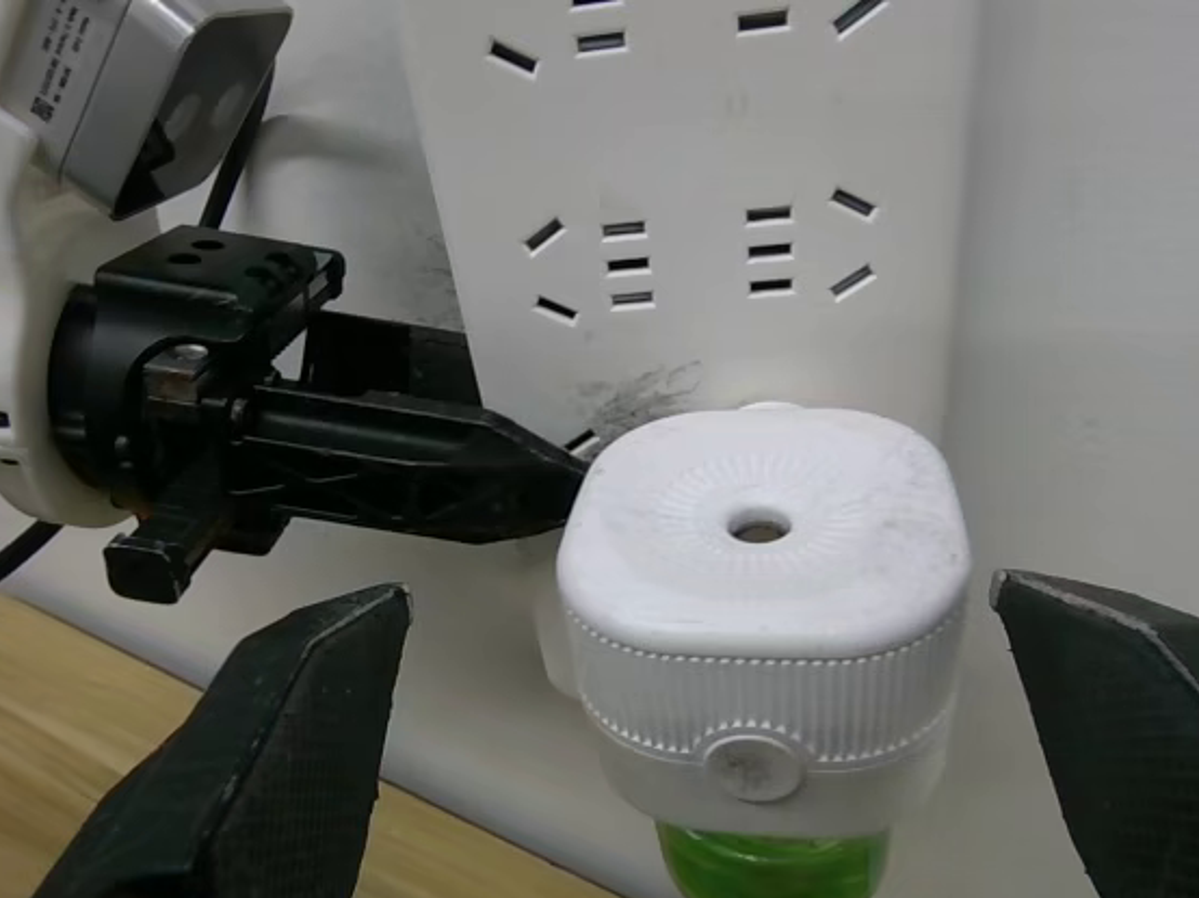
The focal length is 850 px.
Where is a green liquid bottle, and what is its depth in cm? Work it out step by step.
Position in the image: (775, 888)
Edge pixels: (676, 881), (877, 888)
Apparent span = sqrt((877 - 676)**2 + (888 - 881)**2) = 201 px
Physical span ~ 3.6 cm
Distance from the camera = focal length * physical span / apparent span = 850 * 3.6 / 201 = 15.2 cm
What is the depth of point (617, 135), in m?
0.135
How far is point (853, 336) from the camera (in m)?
0.148
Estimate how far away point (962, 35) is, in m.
0.123
